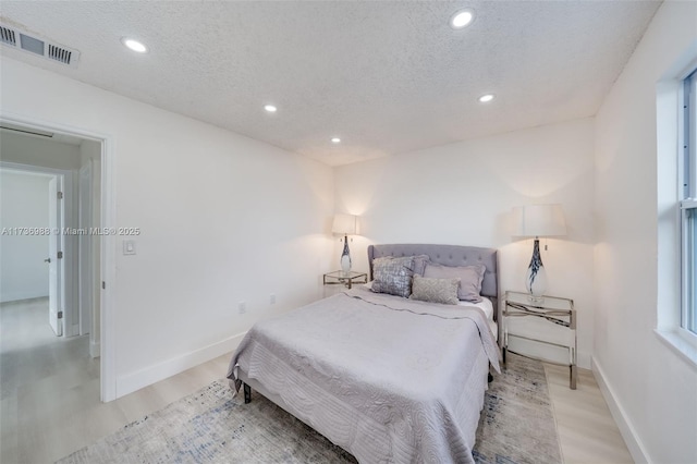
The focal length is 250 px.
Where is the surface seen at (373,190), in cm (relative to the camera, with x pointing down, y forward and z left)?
(-64, 383, -37)

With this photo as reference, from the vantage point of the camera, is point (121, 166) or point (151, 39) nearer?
point (151, 39)

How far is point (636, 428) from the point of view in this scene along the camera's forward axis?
1470 mm

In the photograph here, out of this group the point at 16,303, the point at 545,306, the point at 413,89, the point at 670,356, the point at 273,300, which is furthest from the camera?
the point at 16,303

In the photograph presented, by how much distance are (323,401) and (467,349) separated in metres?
0.98

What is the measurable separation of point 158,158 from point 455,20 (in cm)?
253

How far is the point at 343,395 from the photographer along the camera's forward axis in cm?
138

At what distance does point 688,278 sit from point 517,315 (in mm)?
1355

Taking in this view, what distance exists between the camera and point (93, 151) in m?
2.67

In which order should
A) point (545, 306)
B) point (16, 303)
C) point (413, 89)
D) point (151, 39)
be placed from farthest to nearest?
point (16, 303), point (545, 306), point (413, 89), point (151, 39)

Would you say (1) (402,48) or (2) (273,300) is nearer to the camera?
(1) (402,48)

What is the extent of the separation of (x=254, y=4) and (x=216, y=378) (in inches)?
110

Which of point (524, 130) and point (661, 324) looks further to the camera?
point (524, 130)

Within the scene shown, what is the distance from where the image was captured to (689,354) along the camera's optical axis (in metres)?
1.04

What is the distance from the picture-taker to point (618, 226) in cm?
181

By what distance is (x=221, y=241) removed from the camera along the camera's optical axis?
2.77 metres

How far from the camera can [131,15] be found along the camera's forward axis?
131 centimetres

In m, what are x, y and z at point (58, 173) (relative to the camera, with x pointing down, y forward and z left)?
(-0.69, 3.00, 3.44)

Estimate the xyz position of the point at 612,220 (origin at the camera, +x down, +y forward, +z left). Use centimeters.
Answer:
(-9, 192, -201)

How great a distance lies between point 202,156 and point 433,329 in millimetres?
2714

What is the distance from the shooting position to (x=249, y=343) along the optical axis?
1930 mm

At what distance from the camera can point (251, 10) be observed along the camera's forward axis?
1.28m

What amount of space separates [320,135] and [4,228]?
6.16m
